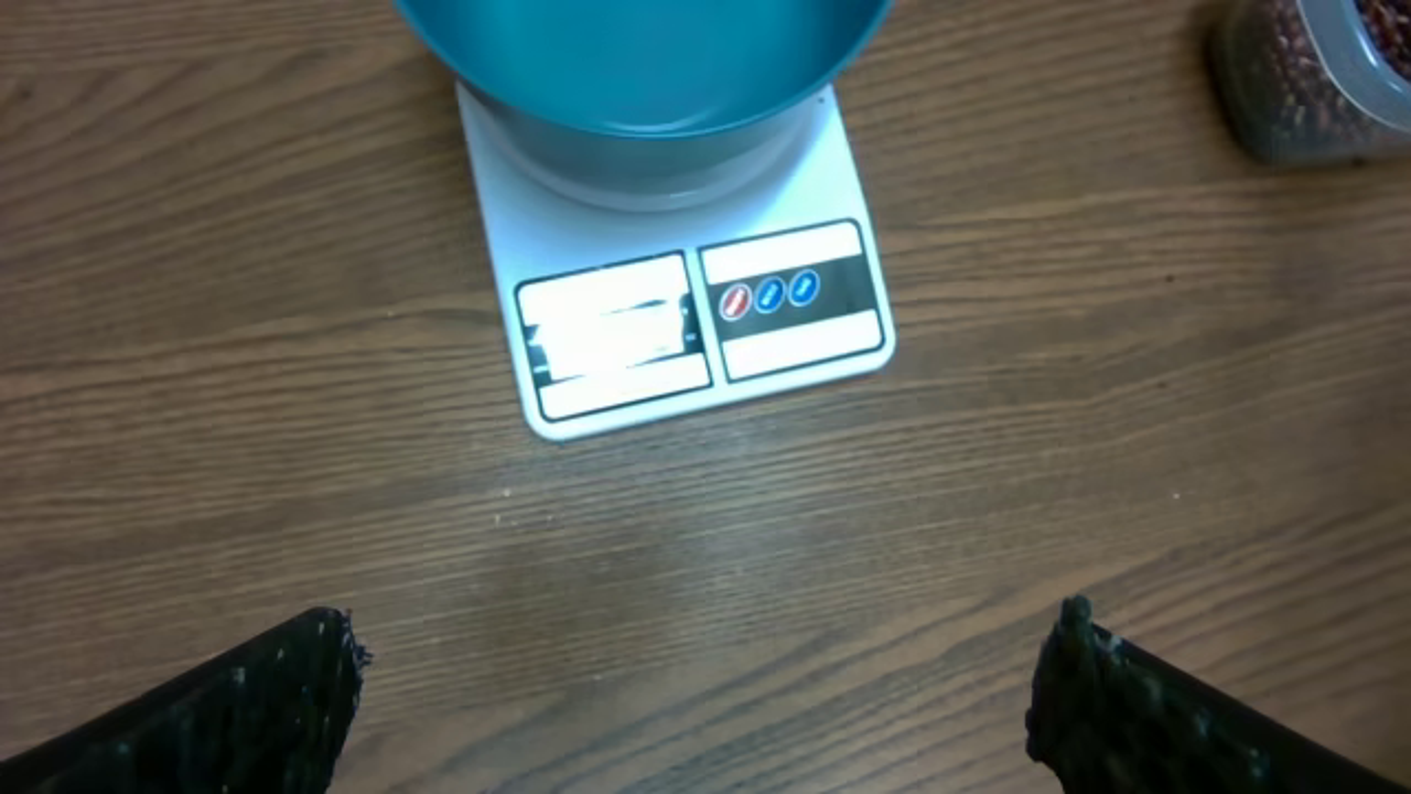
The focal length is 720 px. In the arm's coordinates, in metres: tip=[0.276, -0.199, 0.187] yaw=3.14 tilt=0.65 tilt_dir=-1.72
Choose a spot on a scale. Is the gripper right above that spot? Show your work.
Scale: pixel (662, 362)
Going straight down, the gripper lands at: (647, 573)
Offset right in the image ≈ 0.003 m
Offset up in the image ≈ 0.081 m
Image right, in the arm's axes = (cos(yaw), sin(yaw)) = (cos(3.14), sin(3.14)) = (-1.000, 0.002)
Image up, in the arm's axes = (-sin(yaw), cos(yaw)) = (-0.002, -1.000)
Move = offset right * image right + offset up * image up = 0.003 * (-1.000, 0.002) + 0.081 * (-0.002, -1.000) = (-0.003, -0.081) m
Goal = tip + move = (0.276, -0.199) + (-0.003, -0.081) = (0.273, -0.280) m
Length of the move = sqrt((-0.003)^2 + (-0.081)^2) = 0.081 m
Lined up (within 0.02 m)? 0.081 >= 0.02, so no
